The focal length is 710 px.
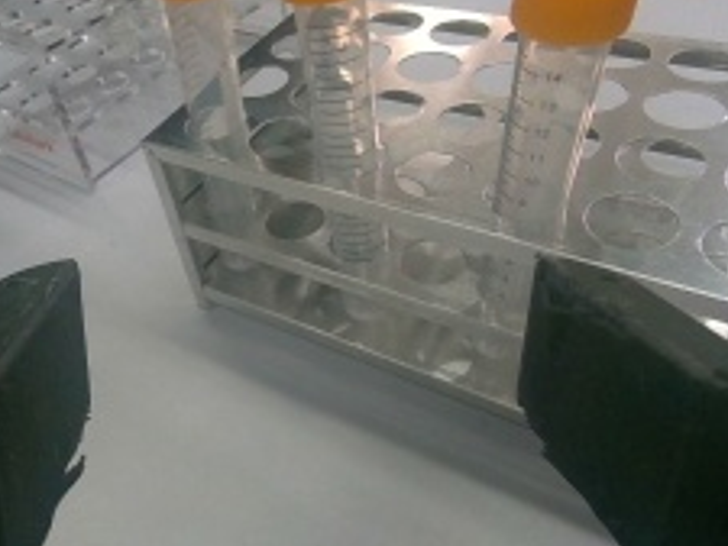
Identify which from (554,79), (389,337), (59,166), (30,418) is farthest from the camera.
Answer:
(59,166)

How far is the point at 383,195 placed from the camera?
17.9 centimetres

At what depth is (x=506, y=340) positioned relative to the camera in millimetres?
188

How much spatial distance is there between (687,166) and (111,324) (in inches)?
7.44

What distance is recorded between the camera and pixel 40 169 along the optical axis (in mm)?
327

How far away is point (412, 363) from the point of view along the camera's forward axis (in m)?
0.216

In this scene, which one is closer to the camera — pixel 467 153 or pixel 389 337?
pixel 467 153

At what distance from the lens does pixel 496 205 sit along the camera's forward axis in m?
0.169

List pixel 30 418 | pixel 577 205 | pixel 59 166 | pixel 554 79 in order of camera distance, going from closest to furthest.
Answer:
pixel 30 418 < pixel 554 79 < pixel 577 205 < pixel 59 166

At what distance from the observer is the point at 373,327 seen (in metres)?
0.222

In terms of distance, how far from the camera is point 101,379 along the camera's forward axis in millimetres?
233

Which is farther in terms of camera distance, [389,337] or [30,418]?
[389,337]

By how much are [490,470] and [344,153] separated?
3.85 inches

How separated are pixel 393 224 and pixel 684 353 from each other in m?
0.105

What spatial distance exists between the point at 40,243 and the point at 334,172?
16.9cm

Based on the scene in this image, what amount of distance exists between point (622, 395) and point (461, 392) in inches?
5.11

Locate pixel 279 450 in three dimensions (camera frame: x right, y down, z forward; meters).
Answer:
(-0.026, 0.054, 0.211)

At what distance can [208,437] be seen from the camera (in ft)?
0.704

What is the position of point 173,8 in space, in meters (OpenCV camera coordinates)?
(-0.048, -0.066, 0.174)

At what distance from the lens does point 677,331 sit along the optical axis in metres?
0.084

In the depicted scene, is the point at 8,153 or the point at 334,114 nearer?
the point at 334,114

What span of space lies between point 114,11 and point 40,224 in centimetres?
9.8

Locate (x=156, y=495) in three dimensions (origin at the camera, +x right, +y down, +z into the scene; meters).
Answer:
(-0.062, 0.067, 0.200)
